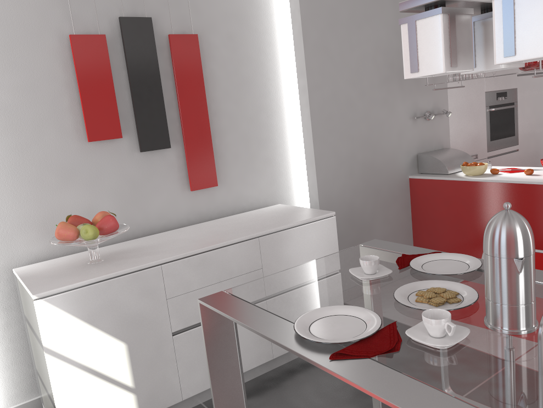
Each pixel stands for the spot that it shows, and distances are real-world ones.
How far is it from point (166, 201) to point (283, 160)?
0.98 metres

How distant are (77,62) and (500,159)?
418cm

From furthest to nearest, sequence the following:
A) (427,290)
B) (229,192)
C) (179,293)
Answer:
(229,192), (179,293), (427,290)

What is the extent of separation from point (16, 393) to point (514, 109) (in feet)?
16.7

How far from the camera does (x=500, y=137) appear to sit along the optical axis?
5022mm

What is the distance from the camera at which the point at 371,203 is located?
400cm

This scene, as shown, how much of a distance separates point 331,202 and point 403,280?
2280 millimetres

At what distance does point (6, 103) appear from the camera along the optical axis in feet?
8.57

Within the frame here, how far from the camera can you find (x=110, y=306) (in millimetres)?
2337

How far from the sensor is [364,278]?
1.49 metres

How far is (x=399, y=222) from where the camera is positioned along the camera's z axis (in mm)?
4217

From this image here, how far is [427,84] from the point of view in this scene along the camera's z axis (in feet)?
13.1

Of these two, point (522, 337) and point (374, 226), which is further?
point (374, 226)

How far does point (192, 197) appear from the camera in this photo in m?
3.30

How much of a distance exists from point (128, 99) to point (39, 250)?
1030mm

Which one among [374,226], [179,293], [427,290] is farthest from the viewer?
[374,226]

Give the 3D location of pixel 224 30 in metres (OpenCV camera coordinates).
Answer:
(-0.32, -1.19, 3.33)

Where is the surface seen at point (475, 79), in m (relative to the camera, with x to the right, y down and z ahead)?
(1.60, -0.98, 3.82)

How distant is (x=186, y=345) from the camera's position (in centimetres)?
259

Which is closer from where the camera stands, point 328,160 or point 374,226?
point 328,160

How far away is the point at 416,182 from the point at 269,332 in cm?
325

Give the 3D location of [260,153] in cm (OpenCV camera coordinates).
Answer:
(-8, -37, 358)
